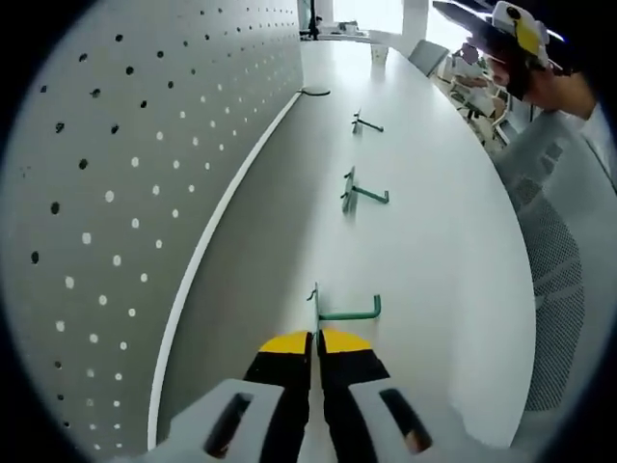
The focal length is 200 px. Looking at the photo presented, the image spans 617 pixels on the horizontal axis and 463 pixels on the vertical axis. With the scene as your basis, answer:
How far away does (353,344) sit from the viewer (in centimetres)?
8.4

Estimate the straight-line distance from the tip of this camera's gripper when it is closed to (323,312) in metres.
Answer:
0.016

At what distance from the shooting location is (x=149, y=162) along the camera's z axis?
0.296 feet

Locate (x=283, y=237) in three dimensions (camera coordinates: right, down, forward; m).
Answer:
(-0.023, 0.002, 0.167)

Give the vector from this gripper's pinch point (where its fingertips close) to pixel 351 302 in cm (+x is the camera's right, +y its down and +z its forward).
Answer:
(3.1, -0.3, 1.3)

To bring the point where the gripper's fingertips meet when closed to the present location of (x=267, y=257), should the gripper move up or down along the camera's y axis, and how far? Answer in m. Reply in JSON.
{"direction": "up", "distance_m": 0.034}

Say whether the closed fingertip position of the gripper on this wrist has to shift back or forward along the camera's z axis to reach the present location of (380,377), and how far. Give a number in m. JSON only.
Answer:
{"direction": "back", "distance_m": 0.066}

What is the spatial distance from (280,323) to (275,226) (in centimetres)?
8.1

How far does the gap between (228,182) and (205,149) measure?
0.050 metres

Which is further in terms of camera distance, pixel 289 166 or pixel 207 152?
pixel 289 166

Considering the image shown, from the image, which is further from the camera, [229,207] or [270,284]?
[229,207]

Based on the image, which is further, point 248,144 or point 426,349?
point 248,144

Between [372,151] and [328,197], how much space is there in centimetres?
9.3

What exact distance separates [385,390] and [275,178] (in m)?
0.198

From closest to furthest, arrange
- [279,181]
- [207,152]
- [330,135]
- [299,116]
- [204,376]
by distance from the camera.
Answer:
[204,376] → [207,152] → [279,181] → [330,135] → [299,116]

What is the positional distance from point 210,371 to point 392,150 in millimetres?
290

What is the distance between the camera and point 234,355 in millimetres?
119

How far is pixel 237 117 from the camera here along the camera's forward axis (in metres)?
0.171

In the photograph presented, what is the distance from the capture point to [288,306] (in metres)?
0.138

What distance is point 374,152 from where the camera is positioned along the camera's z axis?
221mm

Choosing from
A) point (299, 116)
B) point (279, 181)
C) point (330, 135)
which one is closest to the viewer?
point (279, 181)

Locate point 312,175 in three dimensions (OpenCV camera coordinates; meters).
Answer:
(0.001, -0.062, 0.203)

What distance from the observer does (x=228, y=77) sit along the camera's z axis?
0.134 meters

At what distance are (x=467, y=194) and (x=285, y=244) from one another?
211 mm

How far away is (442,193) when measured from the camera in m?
0.185

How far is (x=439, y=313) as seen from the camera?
0.413 ft

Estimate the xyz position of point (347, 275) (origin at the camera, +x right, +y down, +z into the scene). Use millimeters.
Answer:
(27, 29, 148)
